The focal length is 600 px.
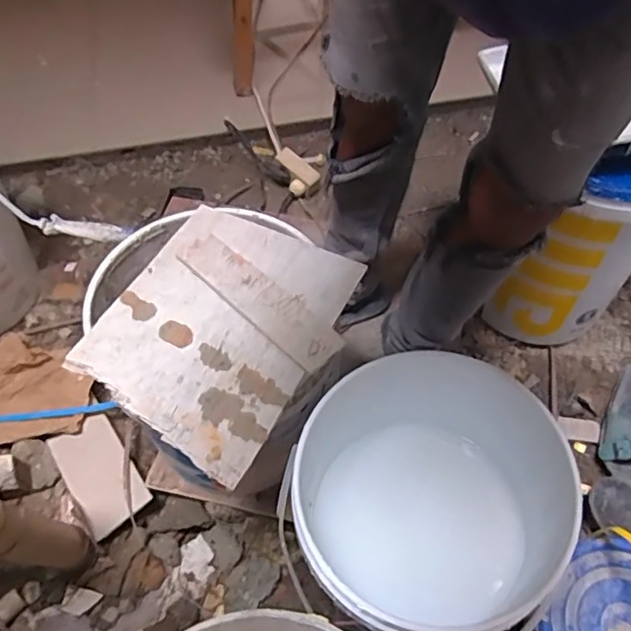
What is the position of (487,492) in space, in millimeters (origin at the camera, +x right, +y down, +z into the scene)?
(258, 266, 882)

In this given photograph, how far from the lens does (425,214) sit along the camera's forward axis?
1.289 meters

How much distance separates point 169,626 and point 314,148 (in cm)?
102.1

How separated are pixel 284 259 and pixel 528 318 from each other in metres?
0.513

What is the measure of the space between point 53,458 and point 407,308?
626 mm

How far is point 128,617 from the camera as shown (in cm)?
88.5

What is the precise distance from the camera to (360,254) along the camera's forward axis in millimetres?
976

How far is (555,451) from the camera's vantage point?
637 millimetres

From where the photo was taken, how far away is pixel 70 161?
1.384 m

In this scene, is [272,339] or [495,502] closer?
[272,339]

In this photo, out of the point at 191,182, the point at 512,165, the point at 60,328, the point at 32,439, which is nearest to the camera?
the point at 512,165

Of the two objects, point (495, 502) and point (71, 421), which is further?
point (71, 421)

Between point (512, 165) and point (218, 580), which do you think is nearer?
point (512, 165)

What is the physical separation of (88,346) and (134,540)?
1.338ft

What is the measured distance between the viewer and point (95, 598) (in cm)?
89.5

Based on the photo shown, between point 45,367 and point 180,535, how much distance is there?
37.9cm

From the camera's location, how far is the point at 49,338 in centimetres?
113.9

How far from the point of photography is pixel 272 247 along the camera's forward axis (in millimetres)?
770

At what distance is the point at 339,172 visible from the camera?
0.833 meters

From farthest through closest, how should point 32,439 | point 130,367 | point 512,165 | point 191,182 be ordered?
point 191,182, point 32,439, point 130,367, point 512,165

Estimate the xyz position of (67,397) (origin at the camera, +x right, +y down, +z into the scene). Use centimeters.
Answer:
(-41.1, 13.7, 101.9)

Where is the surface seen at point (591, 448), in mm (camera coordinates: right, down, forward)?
(470, 226, 990)

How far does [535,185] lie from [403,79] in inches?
8.44
